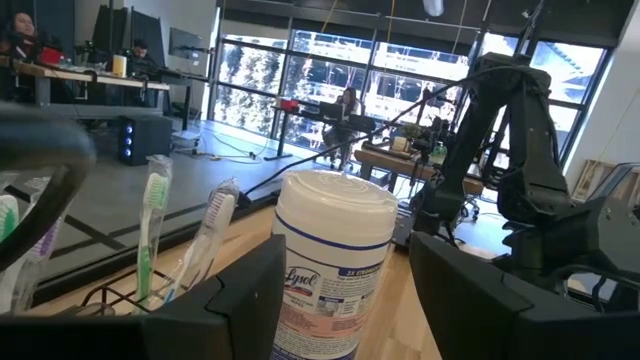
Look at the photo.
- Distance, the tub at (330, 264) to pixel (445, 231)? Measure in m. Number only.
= 0.54
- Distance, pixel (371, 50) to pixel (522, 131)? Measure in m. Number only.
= 4.65
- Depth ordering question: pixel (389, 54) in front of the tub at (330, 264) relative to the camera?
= No
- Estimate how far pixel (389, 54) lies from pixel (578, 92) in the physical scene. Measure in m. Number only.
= 2.34
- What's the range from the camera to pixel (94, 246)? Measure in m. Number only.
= 1.97
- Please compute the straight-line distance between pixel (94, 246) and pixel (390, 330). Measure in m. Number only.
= 2.14
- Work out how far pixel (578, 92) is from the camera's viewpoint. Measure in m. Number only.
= 3.73
